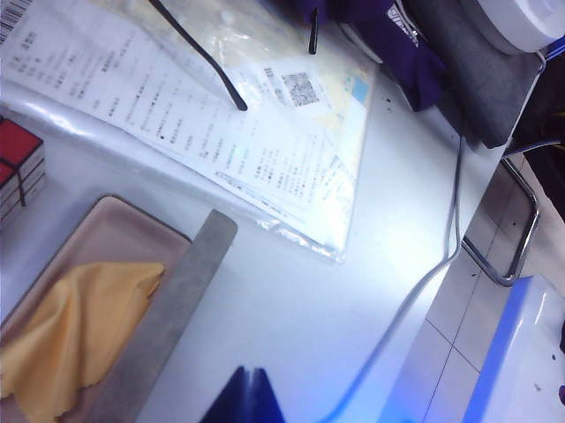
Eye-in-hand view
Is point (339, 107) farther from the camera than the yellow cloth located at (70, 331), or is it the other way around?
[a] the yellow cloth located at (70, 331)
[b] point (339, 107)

b

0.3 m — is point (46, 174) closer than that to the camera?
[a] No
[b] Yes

b

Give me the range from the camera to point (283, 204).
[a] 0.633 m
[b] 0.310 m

b

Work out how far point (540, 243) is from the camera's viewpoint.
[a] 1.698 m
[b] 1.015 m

a

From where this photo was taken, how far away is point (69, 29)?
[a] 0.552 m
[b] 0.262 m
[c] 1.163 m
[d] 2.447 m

b

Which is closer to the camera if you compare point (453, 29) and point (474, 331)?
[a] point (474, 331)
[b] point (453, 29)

b

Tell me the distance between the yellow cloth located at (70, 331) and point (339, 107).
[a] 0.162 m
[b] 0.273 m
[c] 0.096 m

b

